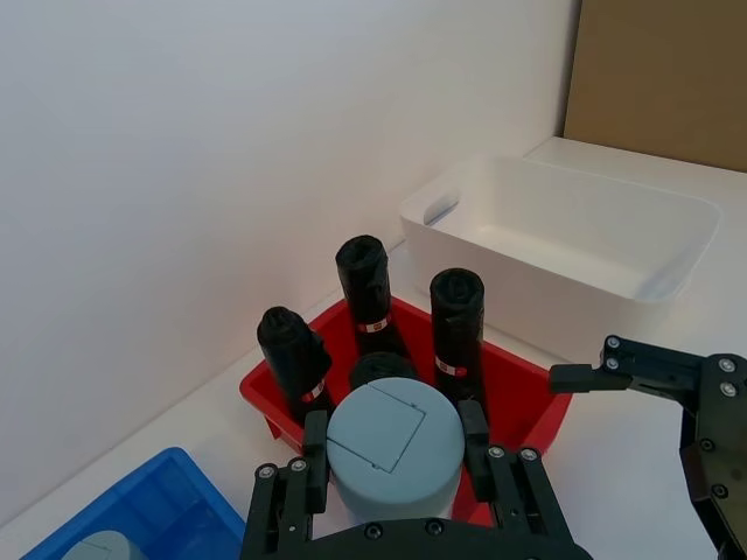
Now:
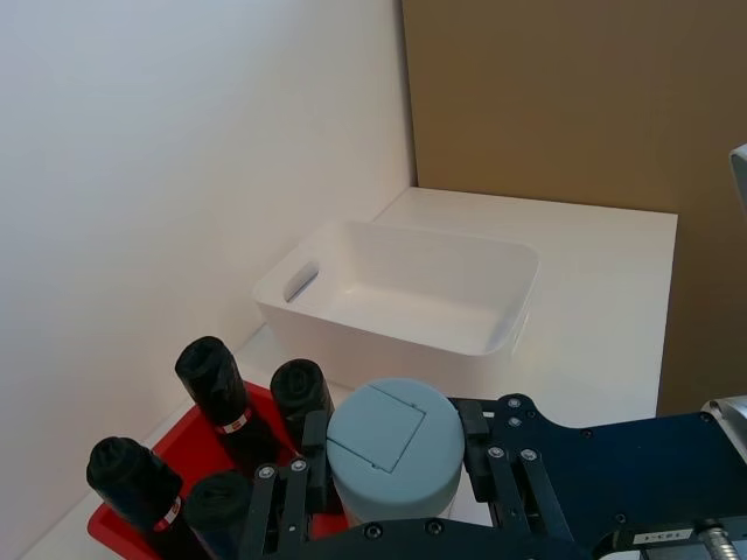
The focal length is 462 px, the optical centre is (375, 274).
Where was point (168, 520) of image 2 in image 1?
[314, 395]
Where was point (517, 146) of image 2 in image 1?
[694, 100]
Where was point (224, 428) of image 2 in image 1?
[366, 327]
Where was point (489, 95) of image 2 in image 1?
[674, 36]
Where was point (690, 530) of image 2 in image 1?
out of view
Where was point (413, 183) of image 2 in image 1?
[558, 133]
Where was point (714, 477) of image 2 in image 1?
out of view
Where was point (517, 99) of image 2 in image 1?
[710, 43]
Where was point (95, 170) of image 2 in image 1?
[279, 63]
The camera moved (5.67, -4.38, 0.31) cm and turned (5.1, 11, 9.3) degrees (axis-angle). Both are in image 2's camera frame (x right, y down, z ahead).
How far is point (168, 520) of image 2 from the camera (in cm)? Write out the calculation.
Same point in image 1: (314, 395)
Lens distortion: small
Corrected for the turn = (314, 395) rotated by (-5.1, -11, -9.3) degrees = (243, 463)
Parallax in x = 243 − 168 = 75 px
Pixels from centre = 243 − 375 = -132 px
Depth = (focal length × move right − pixels from centre × move ahead) / parallax = (462 × 5.67 − (-132) × 0.31) / 75 = (2619.54 − (-40.92)) / 75 = 2660.46 / 75 = 35.5 cm
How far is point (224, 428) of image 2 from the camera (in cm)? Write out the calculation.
Same point in image 1: (366, 327)
Lens distortion: small
Corrected for the turn = (366, 327) rotated by (-5.1, -11, -9.3) degrees = (288, 379)
Parallax in x = 288 − 224 = 64 px
Pixels from centre = 288 − 375 = -87 px
Depth = (focal length × move right − pixels from centre × move ahead) / parallax = (462 × 5.67 − (-87) × 0.31) / 64 = (2619.54 − (-26.97)) / 64 = 2646.51 / 64 = 41.4 cm
